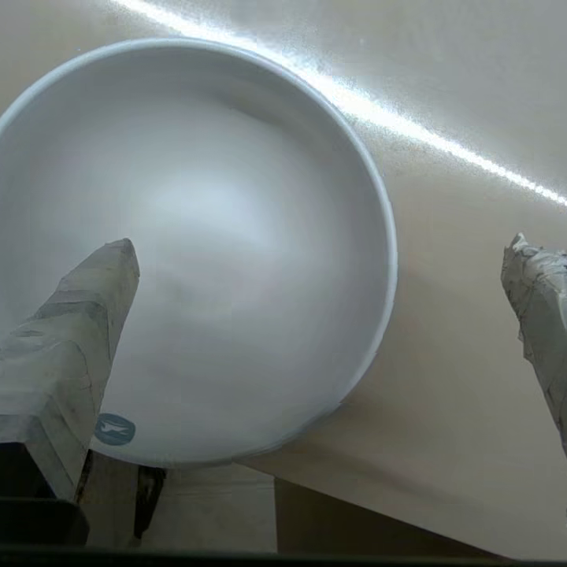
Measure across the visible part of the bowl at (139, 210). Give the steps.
True span: about 11.6 cm
Edge pixels: (14, 101), (347, 394)
Span in the image = sqrt((347 - 14)^2 + (394 - 101)^2) = 444 px
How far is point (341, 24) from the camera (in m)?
0.18
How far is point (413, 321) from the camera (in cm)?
20.6
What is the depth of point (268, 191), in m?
0.18
